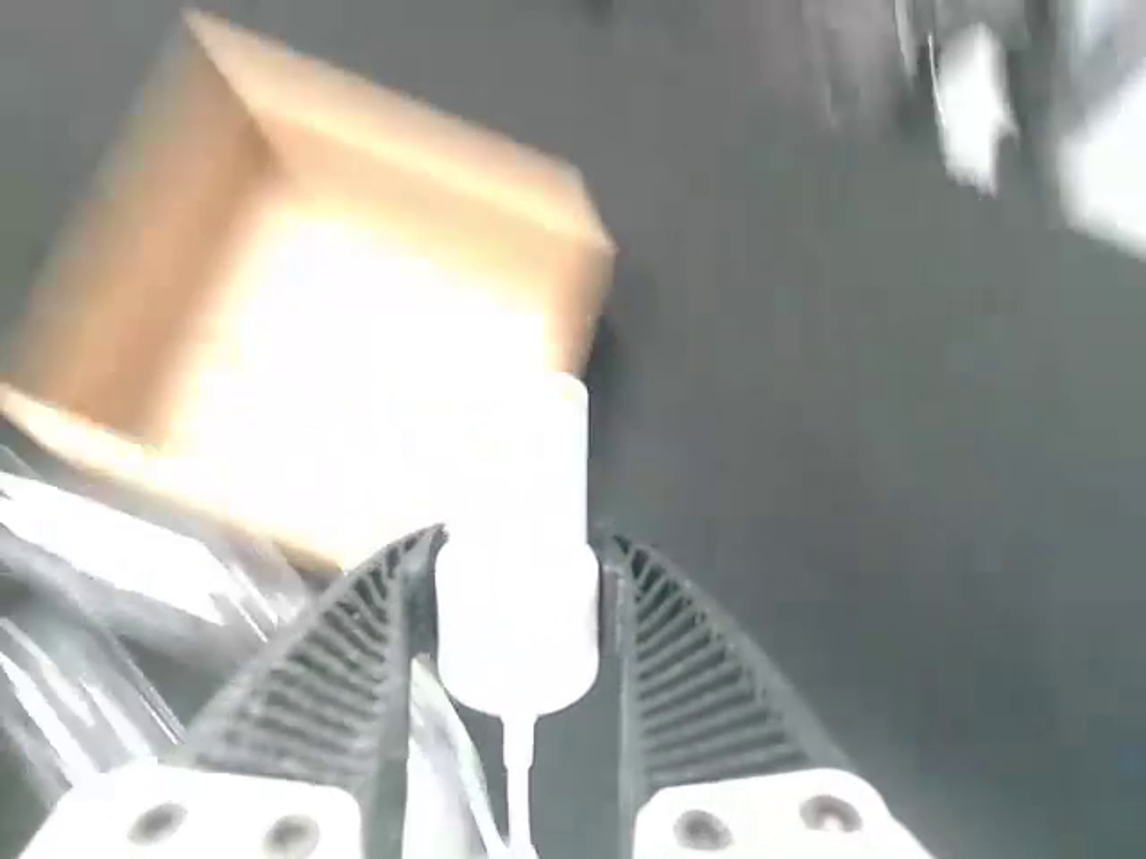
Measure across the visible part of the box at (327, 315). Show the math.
Actual size: about 18.4 cm
Edges: (80, 212), (488, 382)
Size in pixels = sqrt((488 - 80)^2 + (382 - 212)^2) = 442 px
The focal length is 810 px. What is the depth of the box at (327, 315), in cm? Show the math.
Distance from the camera = focal length * actual size / size in pixels = 810 * 18.4 / 442 = 33.7 cm
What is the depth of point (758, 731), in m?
0.09
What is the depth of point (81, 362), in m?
0.28
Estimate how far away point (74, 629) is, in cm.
27.2
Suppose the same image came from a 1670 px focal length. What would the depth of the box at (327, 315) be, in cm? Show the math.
Distance from the camera = focal length * actual size / size in pixels = 1670 * 18.4 / 442 = 69.5 cm
